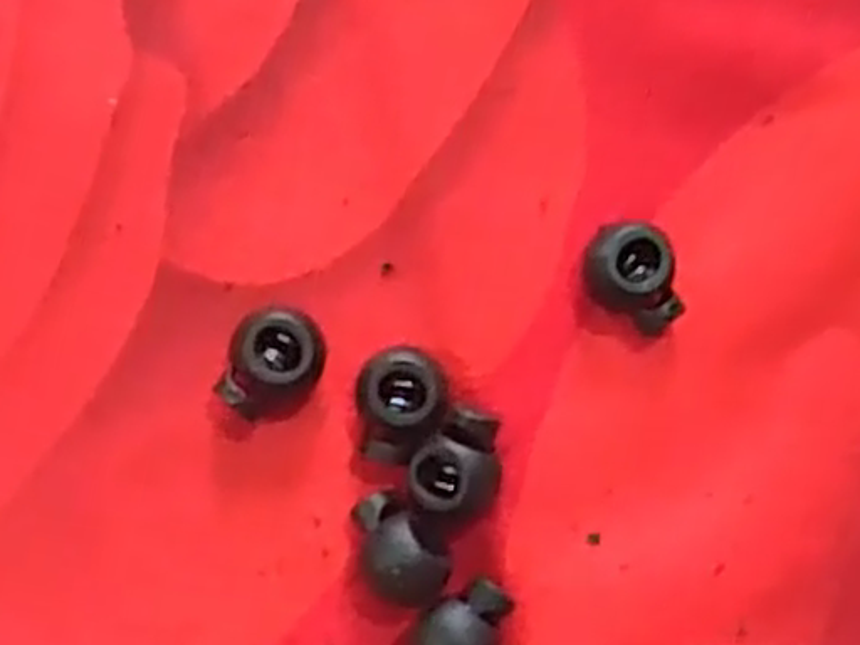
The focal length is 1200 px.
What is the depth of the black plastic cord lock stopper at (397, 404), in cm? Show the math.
Edge pixels: (401, 345), (401, 464)
Actual size ≈ 2.0 cm
Size in the image = 464 - 345 = 119 px
Depth = focal length × actual size / size in the image = 1200 × 2.0 / 119 = 20.2 cm
